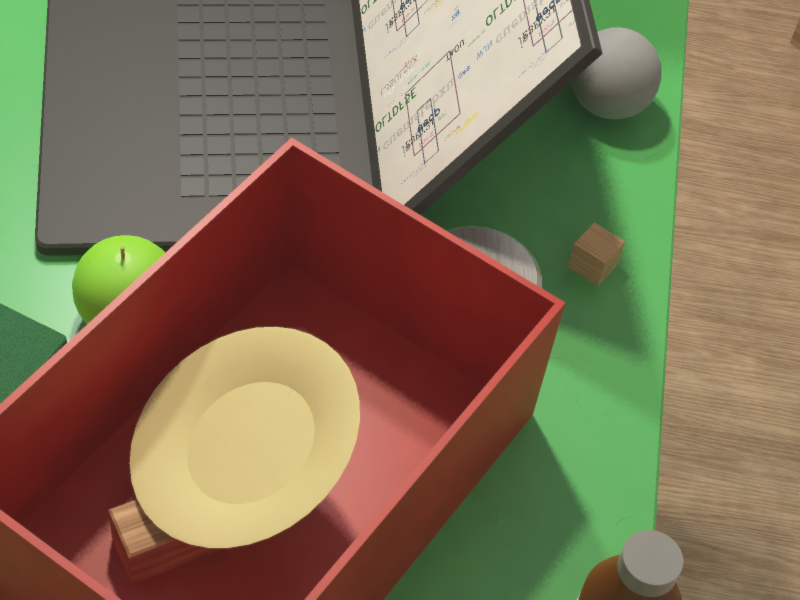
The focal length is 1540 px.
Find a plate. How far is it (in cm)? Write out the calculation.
Pixel: (244, 437)
Edge pixels: (156, 525), (332, 349)
Apparent size = √((332 − 156)² + (525 − 349)²) = 249 px
Real size ≈ 14.0 cm
Distance = focal length × real size / apparent size = 1540 × 14.0 / 249 = 86.6 cm
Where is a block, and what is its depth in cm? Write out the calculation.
Pixel: (596, 254)
Edge pixels: (582, 275), (609, 232)
Apparent size = √((609 − 582)² + (275 − 232)²) = 51 px
Real size ≈ 3.5 cm
Distance = focal length × real size / apparent size = 1540 × 3.5 / 51 = 105.7 cm
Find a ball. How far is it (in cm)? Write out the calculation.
Pixel: (620, 75)
Edge pixels: (599, 115), (641, 35)
Apparent size = √((641 − 599)² + (115 − 35)²) = 90 px
Real size ≈ 6.5 cm
Distance = focal length × real size / apparent size = 1540 × 6.5 / 90 = 111.2 cm
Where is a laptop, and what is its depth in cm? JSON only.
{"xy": [270, 78], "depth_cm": 112.5}
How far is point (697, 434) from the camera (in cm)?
198.0
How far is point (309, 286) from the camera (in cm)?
102.5
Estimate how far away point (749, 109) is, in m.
2.345
